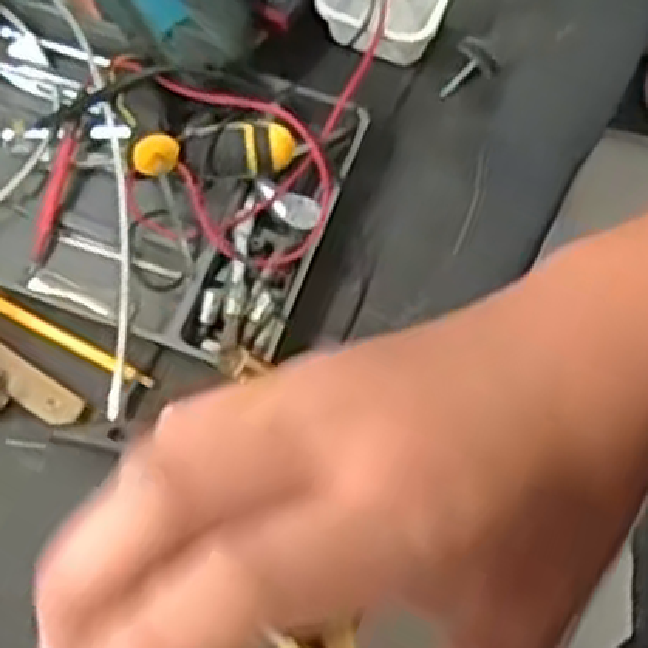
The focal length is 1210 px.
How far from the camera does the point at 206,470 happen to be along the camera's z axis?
281mm

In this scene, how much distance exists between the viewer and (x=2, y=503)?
0.644m

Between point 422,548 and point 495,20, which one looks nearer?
point 422,548

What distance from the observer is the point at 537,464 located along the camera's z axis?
1.011 ft

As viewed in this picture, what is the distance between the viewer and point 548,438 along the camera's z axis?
1.021ft

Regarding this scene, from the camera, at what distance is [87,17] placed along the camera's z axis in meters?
0.705

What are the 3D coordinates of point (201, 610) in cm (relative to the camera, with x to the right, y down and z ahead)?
(-2.6, 6.0, 25.7)

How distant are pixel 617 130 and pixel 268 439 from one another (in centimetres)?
128.1

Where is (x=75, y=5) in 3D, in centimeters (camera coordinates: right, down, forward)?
(-14.9, -19.0, 70.5)

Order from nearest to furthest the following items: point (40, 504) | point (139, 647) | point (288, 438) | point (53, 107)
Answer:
point (139, 647) < point (288, 438) < point (40, 504) < point (53, 107)

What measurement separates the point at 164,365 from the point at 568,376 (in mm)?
371

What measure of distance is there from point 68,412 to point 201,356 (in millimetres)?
79

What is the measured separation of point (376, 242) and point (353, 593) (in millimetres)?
457

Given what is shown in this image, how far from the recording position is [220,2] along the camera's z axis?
66.1cm

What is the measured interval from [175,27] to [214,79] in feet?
0.128

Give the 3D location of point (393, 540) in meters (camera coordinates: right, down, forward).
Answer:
(0.015, 0.048, 0.275)

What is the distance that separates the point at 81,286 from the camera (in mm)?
687

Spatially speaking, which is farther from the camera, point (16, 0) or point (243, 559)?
point (16, 0)

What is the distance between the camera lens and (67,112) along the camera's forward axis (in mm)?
697

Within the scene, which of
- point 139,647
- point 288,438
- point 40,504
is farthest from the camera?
point 40,504

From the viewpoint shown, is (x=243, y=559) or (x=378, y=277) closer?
(x=243, y=559)

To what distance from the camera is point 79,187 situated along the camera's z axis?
70.1 centimetres

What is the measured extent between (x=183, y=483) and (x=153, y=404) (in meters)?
0.384
